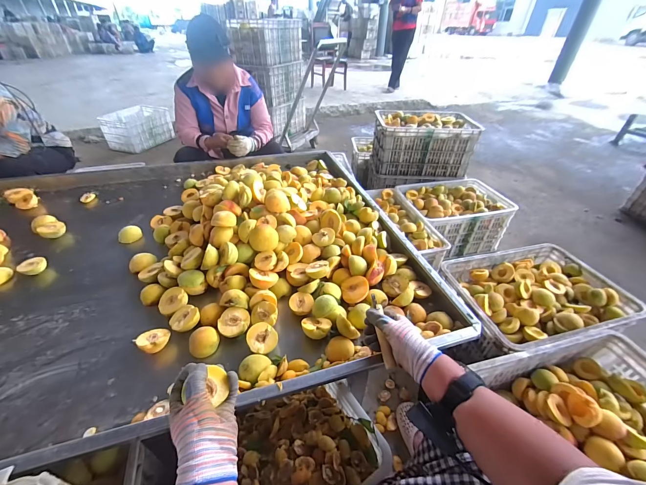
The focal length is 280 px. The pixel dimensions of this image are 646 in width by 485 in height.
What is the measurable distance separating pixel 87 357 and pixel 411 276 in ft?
2.492

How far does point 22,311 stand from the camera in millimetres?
679

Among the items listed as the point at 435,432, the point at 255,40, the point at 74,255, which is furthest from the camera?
the point at 255,40

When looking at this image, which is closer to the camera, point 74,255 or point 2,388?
point 2,388

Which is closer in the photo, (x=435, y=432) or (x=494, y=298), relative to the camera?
(x=435, y=432)

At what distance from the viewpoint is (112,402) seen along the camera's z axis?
511mm

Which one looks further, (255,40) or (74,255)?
(255,40)

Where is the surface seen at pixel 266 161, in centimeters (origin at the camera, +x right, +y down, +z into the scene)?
(-28.7, -40.8, 139.9)

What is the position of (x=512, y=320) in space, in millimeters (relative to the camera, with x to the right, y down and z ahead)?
(593, 245, 867)

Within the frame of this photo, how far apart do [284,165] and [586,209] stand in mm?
2254

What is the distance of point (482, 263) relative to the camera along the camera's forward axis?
3.480 ft

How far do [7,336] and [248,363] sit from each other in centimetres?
57.7

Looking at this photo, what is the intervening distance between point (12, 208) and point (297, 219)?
1.107 m

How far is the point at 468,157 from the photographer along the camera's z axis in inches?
59.90

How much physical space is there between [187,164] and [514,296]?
1.434 metres

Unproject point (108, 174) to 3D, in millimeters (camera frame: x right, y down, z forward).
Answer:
(-911, -289, 1177)

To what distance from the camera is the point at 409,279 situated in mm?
719

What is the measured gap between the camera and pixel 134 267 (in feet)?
2.578

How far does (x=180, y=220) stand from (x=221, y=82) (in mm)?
767

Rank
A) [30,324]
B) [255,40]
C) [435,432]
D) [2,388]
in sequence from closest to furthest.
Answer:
1. [435,432]
2. [2,388]
3. [30,324]
4. [255,40]

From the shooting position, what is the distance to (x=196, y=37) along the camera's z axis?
3.846 feet

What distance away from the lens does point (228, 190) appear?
815 millimetres

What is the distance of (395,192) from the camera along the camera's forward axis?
4.765ft
